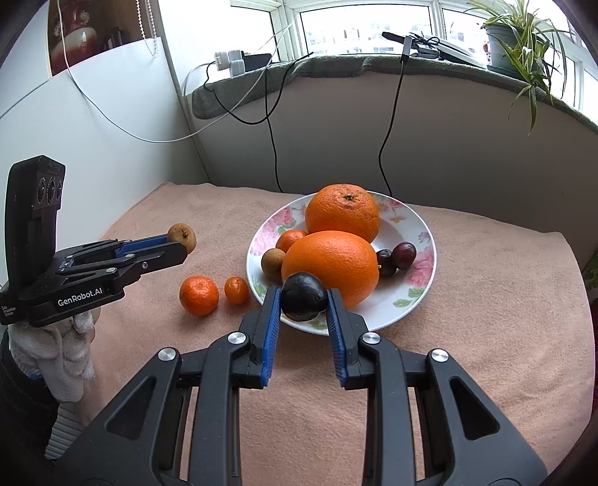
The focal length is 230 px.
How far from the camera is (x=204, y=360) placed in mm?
65

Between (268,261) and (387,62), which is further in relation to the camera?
(387,62)

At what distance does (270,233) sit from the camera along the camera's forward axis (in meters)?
0.245

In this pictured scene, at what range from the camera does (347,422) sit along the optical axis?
4.68 inches

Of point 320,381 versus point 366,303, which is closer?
point 320,381

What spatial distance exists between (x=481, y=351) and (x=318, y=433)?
0.470ft

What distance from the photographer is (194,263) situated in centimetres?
26.7

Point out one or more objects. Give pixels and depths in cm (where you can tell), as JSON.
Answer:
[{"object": "flowered plate", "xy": [415, 221], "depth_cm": 21.2}, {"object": "dark plum", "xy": [303, 296], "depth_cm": 10.9}, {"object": "potted plant", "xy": [523, 41]}]

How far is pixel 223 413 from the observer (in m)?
0.044

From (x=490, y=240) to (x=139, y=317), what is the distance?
42.6cm

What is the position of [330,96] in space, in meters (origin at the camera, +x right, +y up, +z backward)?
(0.052, 0.240, -0.341)

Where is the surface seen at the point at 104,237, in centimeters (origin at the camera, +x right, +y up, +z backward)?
(-41.7, -0.2, -36.0)

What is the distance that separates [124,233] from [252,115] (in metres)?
0.357

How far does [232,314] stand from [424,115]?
1.285ft

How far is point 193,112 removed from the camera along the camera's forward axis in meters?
0.465

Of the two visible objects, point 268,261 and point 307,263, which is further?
point 268,261

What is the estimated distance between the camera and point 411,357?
0.068 meters

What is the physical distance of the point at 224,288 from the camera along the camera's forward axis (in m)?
0.215
